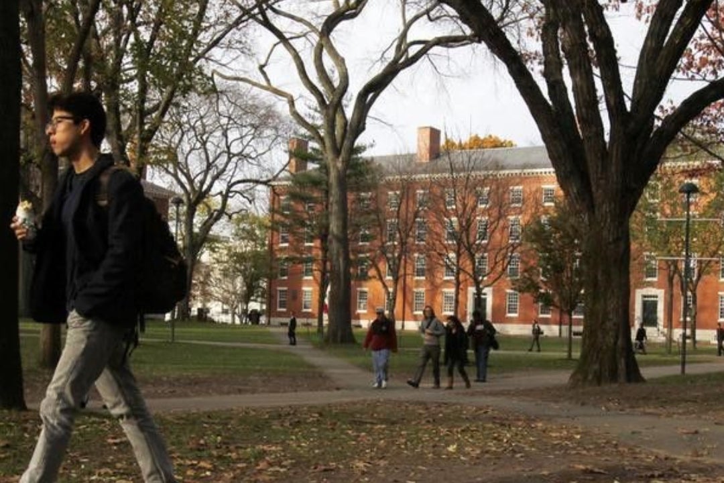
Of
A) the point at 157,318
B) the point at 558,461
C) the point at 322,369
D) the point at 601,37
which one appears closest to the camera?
the point at 558,461

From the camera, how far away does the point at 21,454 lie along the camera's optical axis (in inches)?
265

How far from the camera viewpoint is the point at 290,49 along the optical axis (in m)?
36.8

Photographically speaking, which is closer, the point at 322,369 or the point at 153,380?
the point at 153,380

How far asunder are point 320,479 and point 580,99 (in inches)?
486

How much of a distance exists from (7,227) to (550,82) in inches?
476

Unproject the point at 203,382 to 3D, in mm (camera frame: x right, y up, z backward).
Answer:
(-3156, -2795, -18766)

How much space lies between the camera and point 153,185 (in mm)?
79375

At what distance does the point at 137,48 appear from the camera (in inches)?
766

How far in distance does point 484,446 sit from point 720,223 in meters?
43.3

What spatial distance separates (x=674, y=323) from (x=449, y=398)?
61.4 m

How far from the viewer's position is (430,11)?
3459 centimetres

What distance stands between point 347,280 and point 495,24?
68.3 feet

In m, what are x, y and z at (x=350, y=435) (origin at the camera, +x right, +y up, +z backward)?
(-0.11, -1.85, -9.00)

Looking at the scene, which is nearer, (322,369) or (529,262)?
(322,369)

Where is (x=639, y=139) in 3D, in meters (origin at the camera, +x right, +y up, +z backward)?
(5.13, 1.89, -17.42)

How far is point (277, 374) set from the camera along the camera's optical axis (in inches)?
868

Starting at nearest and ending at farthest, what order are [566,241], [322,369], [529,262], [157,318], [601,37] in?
[601,37] < [322,369] < [566,241] < [529,262] < [157,318]

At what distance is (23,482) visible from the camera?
4516 millimetres

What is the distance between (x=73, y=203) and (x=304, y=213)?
58.8 meters

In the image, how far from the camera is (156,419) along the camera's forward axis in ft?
30.8

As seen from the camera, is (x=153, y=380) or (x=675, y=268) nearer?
(x=153, y=380)

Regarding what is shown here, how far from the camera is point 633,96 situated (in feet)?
57.4
